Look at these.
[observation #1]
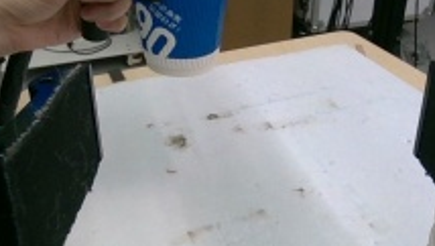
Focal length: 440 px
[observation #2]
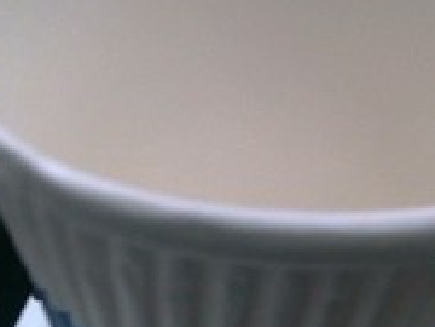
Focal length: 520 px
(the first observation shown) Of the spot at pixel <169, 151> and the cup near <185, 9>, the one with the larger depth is the spot at pixel <169, 151>.
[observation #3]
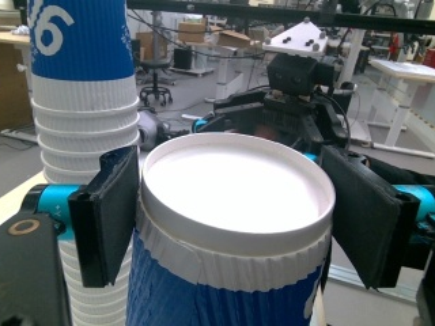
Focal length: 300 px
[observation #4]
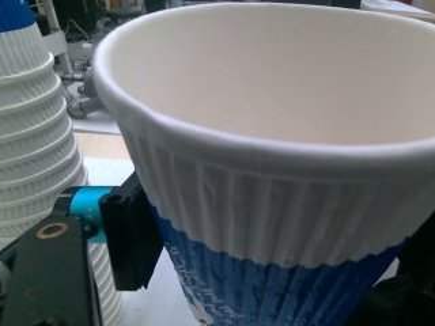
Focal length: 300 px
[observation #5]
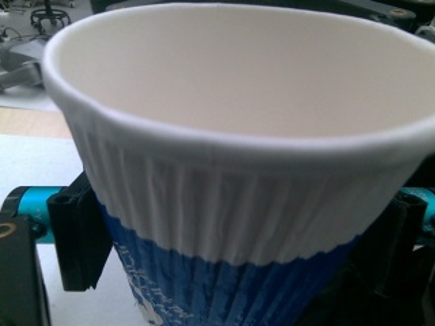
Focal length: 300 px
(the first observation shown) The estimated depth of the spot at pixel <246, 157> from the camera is 48.7 cm.
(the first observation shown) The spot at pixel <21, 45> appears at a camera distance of 37.8 cm.
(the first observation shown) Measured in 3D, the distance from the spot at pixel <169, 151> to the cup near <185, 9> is 22.8 cm.
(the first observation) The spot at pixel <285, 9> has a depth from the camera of 217.6 cm.
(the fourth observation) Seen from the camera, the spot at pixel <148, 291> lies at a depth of 34.9 cm.
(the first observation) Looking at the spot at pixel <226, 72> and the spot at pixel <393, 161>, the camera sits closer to the spot at pixel <393, 161>.
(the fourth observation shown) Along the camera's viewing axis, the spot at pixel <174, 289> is 34.9 cm out.
